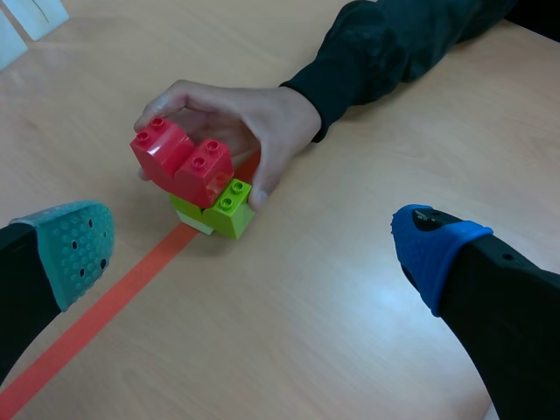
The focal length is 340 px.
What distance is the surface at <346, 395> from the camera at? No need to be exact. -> I'd say 26 centimeters.
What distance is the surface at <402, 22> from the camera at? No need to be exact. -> I'd say 34 centimeters.
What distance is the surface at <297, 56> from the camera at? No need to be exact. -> I'd say 43 centimeters.
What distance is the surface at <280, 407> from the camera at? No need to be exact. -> I'd say 26 centimeters.
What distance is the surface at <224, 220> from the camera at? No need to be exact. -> I'd say 27 centimeters.
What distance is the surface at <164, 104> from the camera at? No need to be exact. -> I'd say 26 centimeters.
